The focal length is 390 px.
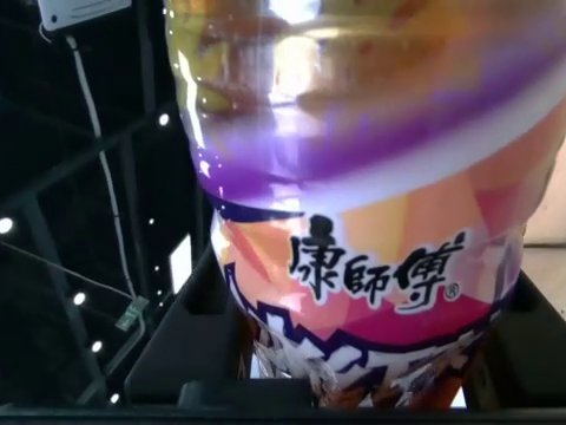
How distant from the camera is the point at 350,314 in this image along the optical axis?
6.4cm

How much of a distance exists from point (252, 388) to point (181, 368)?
0.01 meters

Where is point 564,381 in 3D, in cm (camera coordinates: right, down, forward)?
(5.0, 3.0, 6.4)

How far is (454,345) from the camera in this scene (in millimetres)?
70

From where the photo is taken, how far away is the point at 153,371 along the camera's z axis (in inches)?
2.86

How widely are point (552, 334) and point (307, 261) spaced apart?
2.12 inches

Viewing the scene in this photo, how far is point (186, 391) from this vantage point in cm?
6.7

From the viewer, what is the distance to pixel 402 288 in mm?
60

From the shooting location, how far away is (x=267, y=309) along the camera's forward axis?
0.07 m

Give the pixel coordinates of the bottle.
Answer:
(380, 202)

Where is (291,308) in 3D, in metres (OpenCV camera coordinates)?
(0.002, 0.017, 0.068)

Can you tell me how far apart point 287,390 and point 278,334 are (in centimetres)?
1.1

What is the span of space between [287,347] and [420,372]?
0.03 metres

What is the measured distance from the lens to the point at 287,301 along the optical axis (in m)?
0.07

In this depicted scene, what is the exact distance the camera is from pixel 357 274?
0.06 metres
